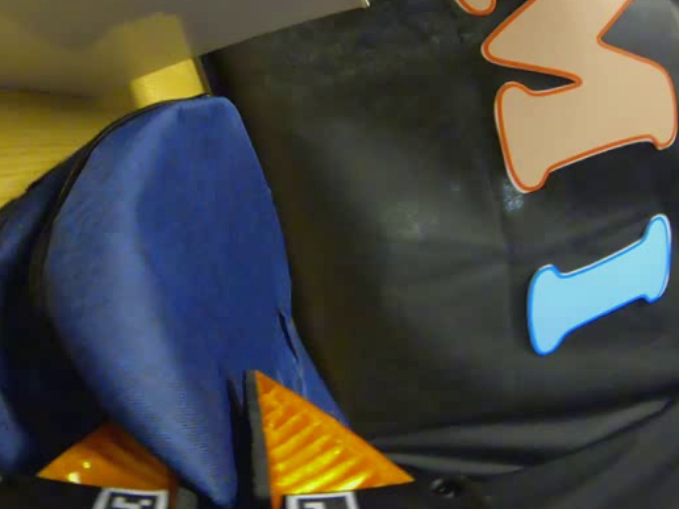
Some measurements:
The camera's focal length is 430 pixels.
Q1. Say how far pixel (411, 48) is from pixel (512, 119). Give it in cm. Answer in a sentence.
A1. Pixel (512, 119) lies at a distance from pixel (411, 48) of about 16.5 cm.

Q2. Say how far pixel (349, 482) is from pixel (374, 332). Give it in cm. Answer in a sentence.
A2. Pixel (374, 332) lies at a distance from pixel (349, 482) of about 56.1 cm.

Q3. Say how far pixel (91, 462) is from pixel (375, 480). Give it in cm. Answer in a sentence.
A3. Pixel (375, 480) lies at a distance from pixel (91, 462) of about 5.8 cm.

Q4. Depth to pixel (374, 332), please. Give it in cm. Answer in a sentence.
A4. Relative to the camera, pixel (374, 332) sits at a depth of 62.7 cm.

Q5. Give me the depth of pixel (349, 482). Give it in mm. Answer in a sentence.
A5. Relative to the camera, pixel (349, 482) sits at a depth of 74 mm.

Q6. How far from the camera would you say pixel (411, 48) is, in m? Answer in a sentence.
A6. Pixel (411, 48) lies at roughly 0.465 m from the camera.

